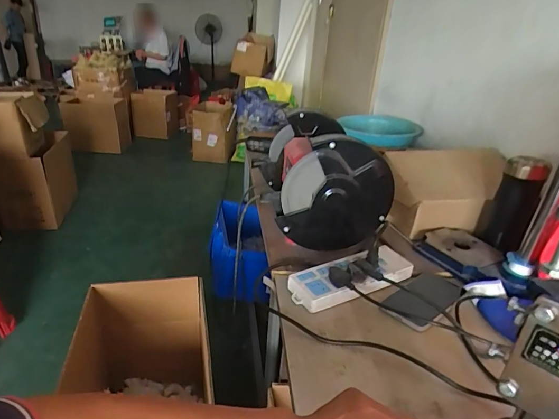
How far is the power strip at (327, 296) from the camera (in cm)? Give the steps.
Edges: (291, 299), (407, 260)
True size ≈ 22.3 cm
Apparent size = √((407 − 291)² + (299 − 260)²) = 122 px
Focal length ≈ 380 px
Depth = focal length × true size / apparent size = 380 × 22.3 / 122 = 69.5 cm
